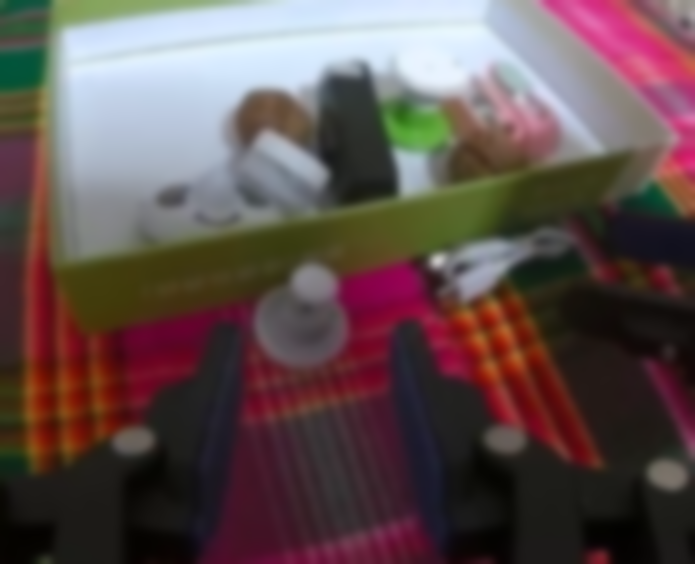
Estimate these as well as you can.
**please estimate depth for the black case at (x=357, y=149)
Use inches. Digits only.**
6.8

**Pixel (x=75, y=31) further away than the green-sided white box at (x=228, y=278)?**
Yes.

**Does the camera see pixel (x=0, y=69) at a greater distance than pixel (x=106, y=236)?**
Yes.

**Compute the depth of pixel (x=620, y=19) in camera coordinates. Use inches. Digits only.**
14.0

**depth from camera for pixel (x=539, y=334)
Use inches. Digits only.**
6.9

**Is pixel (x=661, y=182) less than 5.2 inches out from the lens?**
No.

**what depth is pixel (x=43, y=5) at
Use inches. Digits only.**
9.7

